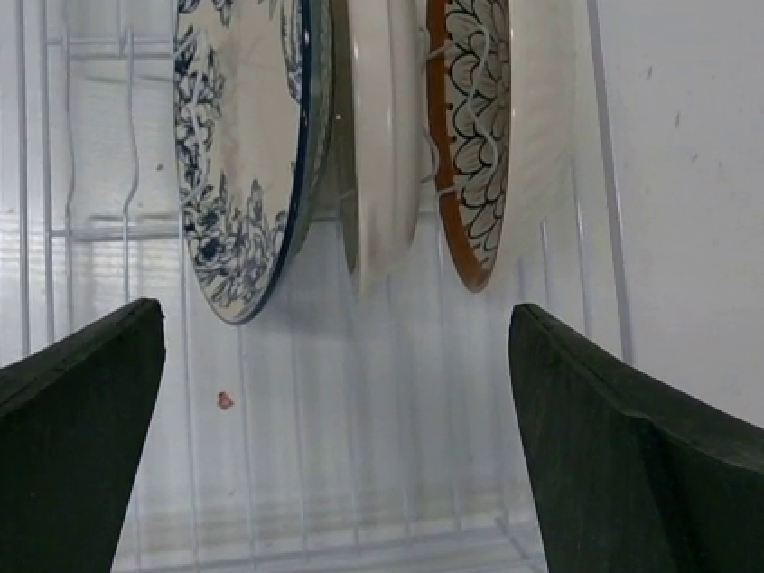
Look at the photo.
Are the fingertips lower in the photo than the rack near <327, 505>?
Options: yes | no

no

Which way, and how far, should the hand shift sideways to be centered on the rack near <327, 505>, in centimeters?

1.4 cm left

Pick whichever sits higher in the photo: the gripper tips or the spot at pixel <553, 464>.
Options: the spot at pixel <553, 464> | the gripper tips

the gripper tips

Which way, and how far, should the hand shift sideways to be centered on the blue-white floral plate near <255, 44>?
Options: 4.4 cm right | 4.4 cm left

4.4 cm left

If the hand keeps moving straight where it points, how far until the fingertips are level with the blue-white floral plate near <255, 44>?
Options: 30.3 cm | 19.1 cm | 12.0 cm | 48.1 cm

19.1 cm

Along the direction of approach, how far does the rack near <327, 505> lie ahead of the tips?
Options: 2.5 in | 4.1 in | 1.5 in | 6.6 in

2.5 in

